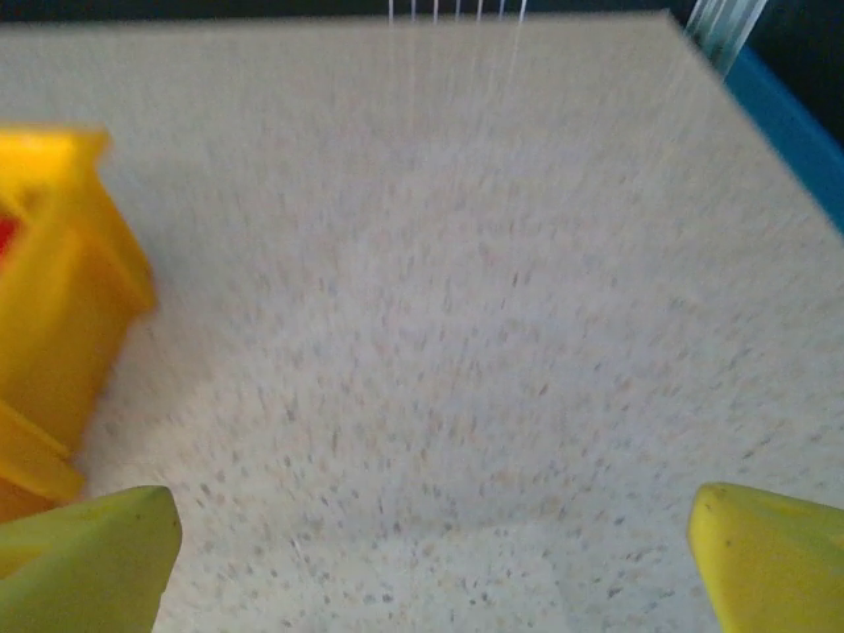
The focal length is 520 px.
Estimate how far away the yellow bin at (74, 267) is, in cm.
20.3
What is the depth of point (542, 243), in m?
0.285
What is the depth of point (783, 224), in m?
0.302
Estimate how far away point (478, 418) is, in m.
0.224
